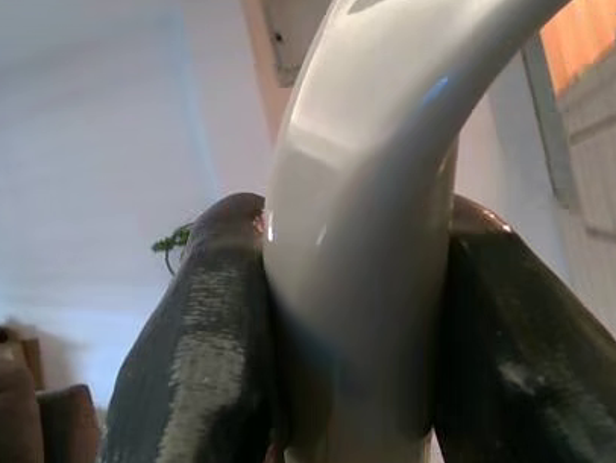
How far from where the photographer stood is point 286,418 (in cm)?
7.2

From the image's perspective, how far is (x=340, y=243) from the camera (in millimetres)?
62

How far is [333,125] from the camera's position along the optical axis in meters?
0.06

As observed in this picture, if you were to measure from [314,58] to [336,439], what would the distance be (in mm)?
44

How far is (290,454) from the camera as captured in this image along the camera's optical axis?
75 mm

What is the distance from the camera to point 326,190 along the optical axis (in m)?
0.06

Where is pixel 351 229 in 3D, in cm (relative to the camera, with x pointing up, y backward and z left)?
(0.0, -6.1, -0.4)

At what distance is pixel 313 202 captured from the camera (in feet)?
0.21

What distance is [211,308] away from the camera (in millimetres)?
61

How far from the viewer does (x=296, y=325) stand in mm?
67

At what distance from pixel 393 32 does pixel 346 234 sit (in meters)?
0.02

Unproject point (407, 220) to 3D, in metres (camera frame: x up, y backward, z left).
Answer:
(0.001, -0.061, -0.010)

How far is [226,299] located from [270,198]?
0.01 metres

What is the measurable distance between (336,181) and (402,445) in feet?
0.12

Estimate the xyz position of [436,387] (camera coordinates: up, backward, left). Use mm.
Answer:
(-19, -75, -16)

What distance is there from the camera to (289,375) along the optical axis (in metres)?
0.07
